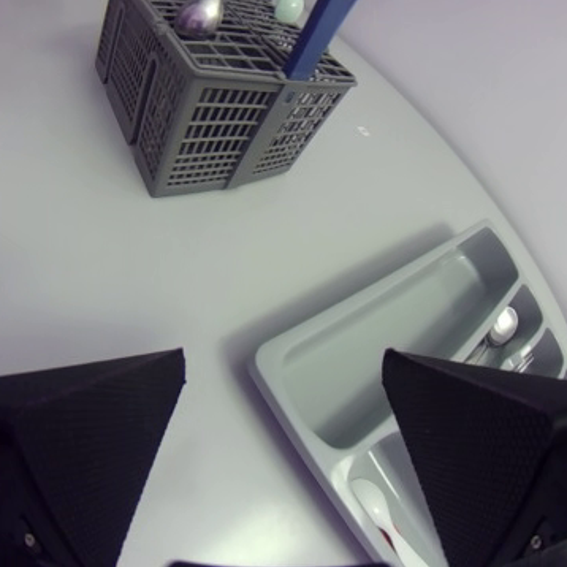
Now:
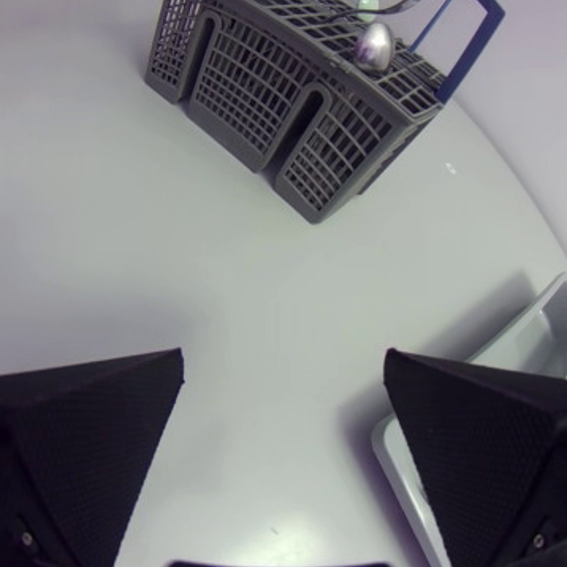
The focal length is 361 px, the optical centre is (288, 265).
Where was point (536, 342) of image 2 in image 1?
[463, 287]
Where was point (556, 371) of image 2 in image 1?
[482, 311]
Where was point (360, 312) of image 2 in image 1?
[248, 252]
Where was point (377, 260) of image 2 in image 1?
[270, 207]
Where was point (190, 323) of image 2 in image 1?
[85, 262]
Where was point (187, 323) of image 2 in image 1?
[82, 263]
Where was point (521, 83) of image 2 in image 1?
[444, 48]
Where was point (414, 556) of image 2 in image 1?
[325, 497]
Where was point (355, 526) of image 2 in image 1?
[249, 457]
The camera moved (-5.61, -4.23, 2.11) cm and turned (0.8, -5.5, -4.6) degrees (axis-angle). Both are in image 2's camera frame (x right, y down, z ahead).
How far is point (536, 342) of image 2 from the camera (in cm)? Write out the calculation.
Match in image 1: (463, 287)
Lens distortion: too large to triangulate
Estimated depth ≈ 35.0 cm
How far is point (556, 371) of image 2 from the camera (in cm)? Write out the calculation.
Match in image 1: (482, 311)
Lens distortion: too large to triangulate
Estimated depth ≈ 28.9 cm
